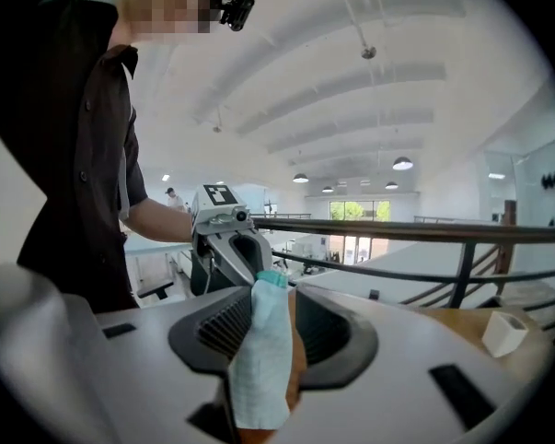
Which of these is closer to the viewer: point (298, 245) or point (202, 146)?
point (202, 146)
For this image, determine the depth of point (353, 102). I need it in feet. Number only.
7.9
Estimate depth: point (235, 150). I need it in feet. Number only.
14.8
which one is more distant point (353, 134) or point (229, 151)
point (229, 151)
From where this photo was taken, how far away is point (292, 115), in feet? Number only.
10.6
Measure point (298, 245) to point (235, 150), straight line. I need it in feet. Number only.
19.8
